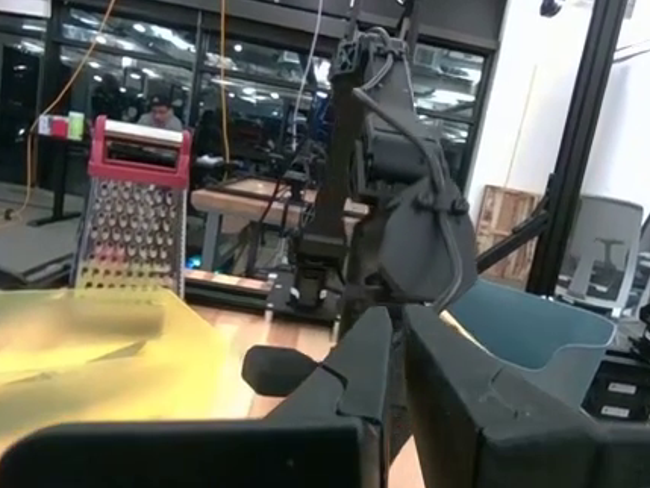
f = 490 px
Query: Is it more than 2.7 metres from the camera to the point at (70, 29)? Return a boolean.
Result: True
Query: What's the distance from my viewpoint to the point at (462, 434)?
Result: 0.07 metres
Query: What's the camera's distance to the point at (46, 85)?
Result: 4.66 metres
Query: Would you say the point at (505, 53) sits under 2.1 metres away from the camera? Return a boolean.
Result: False
